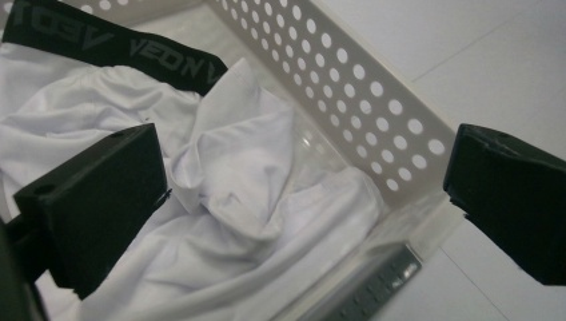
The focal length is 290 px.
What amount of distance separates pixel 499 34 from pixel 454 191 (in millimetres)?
339

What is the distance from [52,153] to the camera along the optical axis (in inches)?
6.31

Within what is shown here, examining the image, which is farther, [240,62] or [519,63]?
[519,63]

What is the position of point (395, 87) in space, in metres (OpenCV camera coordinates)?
(0.060, -0.039, 0.153)

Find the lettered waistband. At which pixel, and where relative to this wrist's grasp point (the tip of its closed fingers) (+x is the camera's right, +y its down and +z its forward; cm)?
[126, 46], offset (-12.4, -8.2, 11.1)

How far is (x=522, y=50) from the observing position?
31.1 centimetres

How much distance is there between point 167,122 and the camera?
0.188m

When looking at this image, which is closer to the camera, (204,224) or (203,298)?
(203,298)

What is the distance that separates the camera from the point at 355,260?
13.5cm

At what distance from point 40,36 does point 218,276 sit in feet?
0.665

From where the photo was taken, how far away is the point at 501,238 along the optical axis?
0.071 metres

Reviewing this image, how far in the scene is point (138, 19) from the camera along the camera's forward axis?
0.861ft

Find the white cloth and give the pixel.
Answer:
[234,186]

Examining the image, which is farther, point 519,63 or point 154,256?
point 519,63

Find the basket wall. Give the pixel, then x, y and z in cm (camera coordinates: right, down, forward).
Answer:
(373, 114), at (5.5, -2.8, 17.6)

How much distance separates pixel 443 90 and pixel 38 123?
0.312 meters

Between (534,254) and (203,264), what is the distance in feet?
0.416

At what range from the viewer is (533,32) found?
0.328 metres

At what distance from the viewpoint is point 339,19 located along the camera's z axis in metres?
0.168

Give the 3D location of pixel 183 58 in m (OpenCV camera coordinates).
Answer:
(-0.074, -0.076, 0.213)
